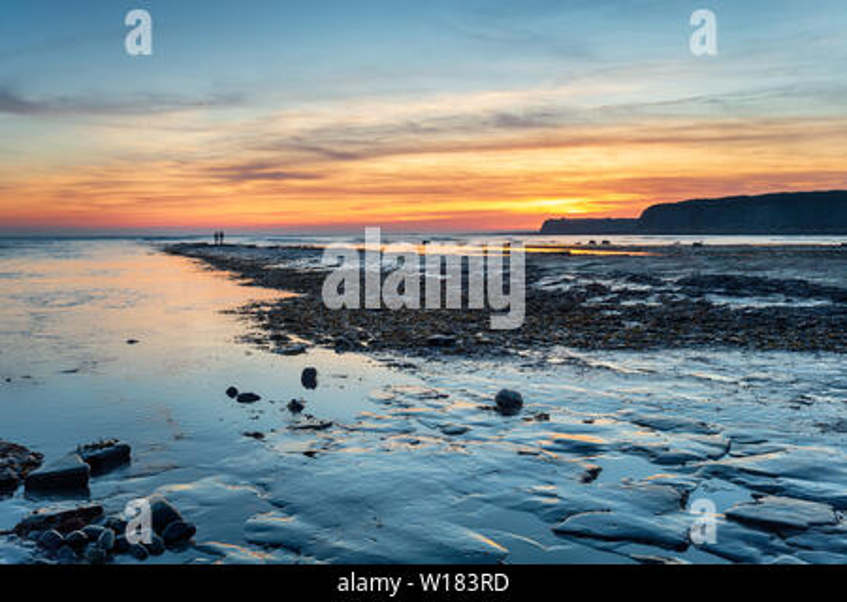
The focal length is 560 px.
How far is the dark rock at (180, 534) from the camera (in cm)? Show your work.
Endpoints: (161, 532), (196, 532)
Real size: about 32.9 cm
Apparent size = 196 - 161 = 35 px
Depth = focal length * real size / apparent size = 560 * 32.9 / 35 = 526.4 cm
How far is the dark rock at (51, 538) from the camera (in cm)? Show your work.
Endpoints: (37, 540), (63, 540)
Real size: about 24.1 cm
Apparent size = 63 - 37 = 26 px
Depth = focal length * real size / apparent size = 560 * 24.1 / 26 = 519.1 cm
